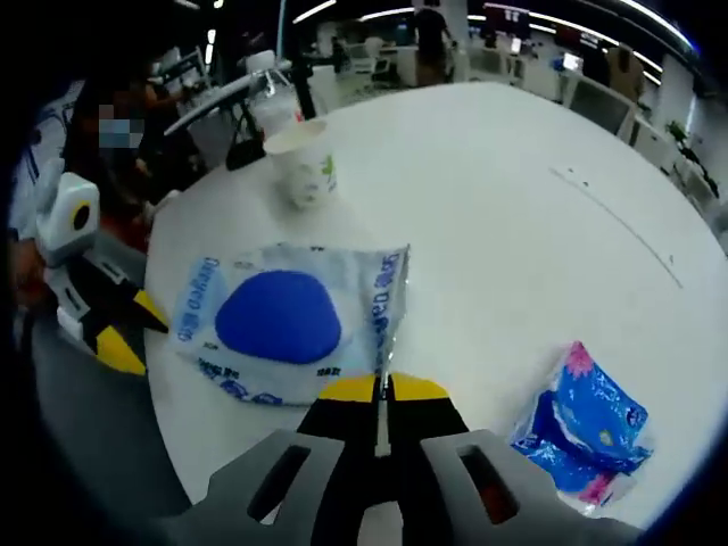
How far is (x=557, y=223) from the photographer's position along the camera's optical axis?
0.197 metres

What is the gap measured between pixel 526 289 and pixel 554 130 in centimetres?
46.5

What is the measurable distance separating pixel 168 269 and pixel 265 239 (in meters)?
0.159

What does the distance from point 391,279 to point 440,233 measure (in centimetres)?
6.6

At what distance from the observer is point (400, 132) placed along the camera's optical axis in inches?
13.59

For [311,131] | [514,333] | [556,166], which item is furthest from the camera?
[556,166]

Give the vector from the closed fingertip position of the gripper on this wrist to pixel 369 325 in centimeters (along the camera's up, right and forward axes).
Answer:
(1.6, -1.5, 3.3)

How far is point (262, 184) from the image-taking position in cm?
30.0

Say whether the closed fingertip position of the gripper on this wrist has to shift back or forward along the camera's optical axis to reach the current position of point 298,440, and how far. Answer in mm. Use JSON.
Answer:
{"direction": "back", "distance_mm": 75}

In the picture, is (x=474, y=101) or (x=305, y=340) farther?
(x=474, y=101)

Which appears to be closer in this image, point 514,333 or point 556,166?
point 514,333

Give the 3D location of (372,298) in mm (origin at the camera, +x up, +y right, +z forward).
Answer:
(-22, -1, 171)

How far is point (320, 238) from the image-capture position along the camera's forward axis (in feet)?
0.719

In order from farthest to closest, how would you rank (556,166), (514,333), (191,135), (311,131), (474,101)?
(191,135)
(474,101)
(556,166)
(311,131)
(514,333)

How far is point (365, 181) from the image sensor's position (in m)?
0.266

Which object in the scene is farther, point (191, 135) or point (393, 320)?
point (191, 135)

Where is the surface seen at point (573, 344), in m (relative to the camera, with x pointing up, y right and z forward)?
(-0.053, 0.137, 0.117)

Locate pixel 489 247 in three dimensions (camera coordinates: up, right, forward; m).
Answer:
(0.017, 0.099, 0.191)

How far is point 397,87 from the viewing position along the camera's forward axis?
3.039m

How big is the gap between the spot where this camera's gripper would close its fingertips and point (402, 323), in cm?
3.9

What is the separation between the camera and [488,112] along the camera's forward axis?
0.402m

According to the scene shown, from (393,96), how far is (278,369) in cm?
63.5

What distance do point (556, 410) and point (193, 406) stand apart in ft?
0.832

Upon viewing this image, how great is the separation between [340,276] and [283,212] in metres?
0.126

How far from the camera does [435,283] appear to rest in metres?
0.177

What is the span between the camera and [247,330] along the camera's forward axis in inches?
6.15

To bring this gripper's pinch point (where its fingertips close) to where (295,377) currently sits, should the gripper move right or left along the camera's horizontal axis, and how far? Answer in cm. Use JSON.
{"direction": "left", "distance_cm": 6.3}
